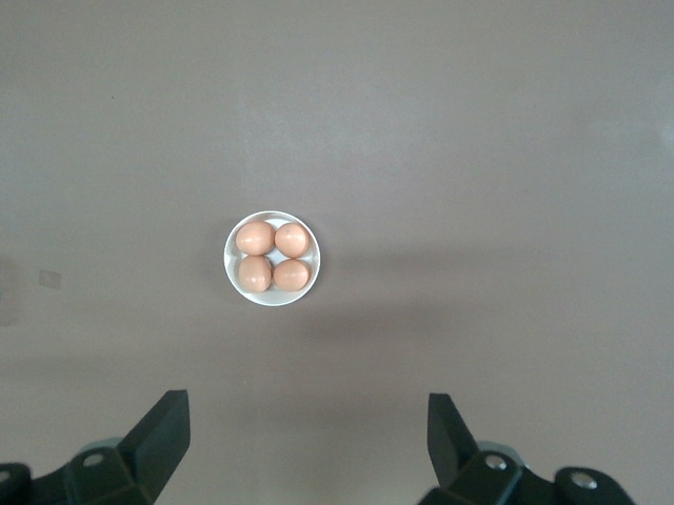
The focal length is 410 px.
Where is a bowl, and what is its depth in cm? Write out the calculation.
Location: (275, 297)
Edges: (223, 258), (319, 258)
Apparent span = 319 - 223 = 96 px
True span ≈ 12.1 cm
Distance = focal length * true span / apparent span = 410 * 12.1 / 96 = 51.7 cm
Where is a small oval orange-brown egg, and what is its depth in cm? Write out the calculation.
Location: (291, 274)
Edges: (273, 275), (309, 275)
Apparent span = 309 - 273 = 36 px
True span ≈ 4.6 cm
Distance = focal length * true span / apparent span = 410 * 4.6 / 36 = 52.4 cm
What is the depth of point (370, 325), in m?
0.566
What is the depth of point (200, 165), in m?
0.533
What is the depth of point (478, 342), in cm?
56.8
